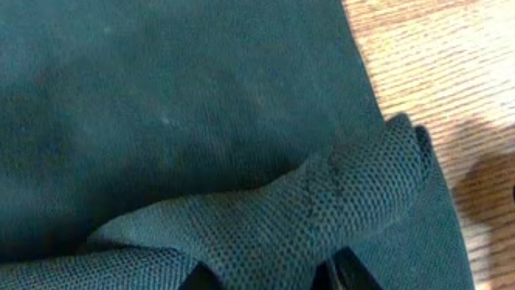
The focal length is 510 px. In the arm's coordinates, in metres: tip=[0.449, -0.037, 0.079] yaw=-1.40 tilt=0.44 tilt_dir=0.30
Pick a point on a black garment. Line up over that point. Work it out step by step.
Black garment: at (73, 51)
Going straight down, the gripper lands at: (279, 257)
Gap right in the picture ≈ -0.082 m
Gap up in the picture ≈ 0.044 m
Picture right, in the arm's axes = (cos(yaw), sin(yaw)) = (cos(-1.40), sin(-1.40)) = (0.170, -0.985)
Picture up, in the arm's axes = (-sin(yaw), cos(yaw)) = (0.985, 0.170)
Move = gap right × picture right + gap up × picture up = -0.082 × (0.170, -0.985) + 0.044 × (0.985, 0.170) = (0.029, 0.088) m
Target = tip + move = (0.449, -0.037) + (0.029, 0.088) = (0.478, 0.051) m
Length of the move = √(0.029² + 0.088²) = 0.093 m
Already lined up (within 0.02 m)? 0.093 ≥ 0.02, so no
